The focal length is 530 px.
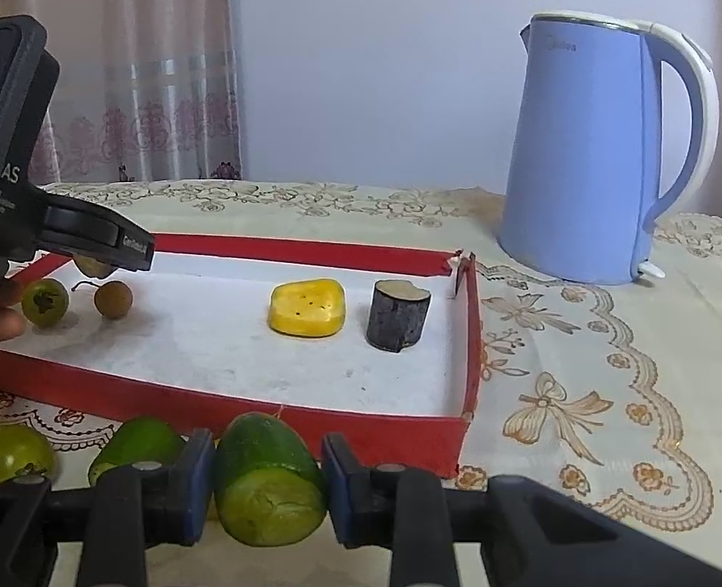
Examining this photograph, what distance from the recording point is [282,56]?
1.26 metres

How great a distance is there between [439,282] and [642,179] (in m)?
0.21

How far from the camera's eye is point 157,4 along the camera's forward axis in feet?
3.68

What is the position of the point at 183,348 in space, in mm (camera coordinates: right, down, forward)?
(-109, 34, 320)

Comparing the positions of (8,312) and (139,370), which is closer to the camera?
(8,312)

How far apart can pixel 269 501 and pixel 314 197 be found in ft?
1.80

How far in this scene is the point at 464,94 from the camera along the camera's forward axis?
111.9cm

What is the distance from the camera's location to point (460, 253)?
38.6 centimetres

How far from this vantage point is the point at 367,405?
28.1 centimetres

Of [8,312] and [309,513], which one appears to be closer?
[309,513]

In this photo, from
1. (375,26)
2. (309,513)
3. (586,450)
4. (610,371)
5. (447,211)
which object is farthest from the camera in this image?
(375,26)

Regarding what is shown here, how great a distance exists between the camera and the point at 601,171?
42.0cm

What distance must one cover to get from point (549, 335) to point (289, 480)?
0.29 m

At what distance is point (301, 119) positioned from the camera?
1311mm

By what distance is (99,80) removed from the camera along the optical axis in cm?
102.8

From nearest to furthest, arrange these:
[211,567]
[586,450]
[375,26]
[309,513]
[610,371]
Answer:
[309,513]
[211,567]
[586,450]
[610,371]
[375,26]

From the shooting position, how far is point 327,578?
7.29 inches

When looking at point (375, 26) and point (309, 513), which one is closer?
point (309, 513)

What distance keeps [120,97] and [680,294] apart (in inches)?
46.64

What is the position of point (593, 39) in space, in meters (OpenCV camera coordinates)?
(0.199, -0.205, 0.382)

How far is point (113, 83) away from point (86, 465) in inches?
44.14

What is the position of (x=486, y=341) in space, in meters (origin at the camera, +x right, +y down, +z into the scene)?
(0.082, 0.031, 0.347)

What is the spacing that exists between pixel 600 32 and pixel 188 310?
1.288ft
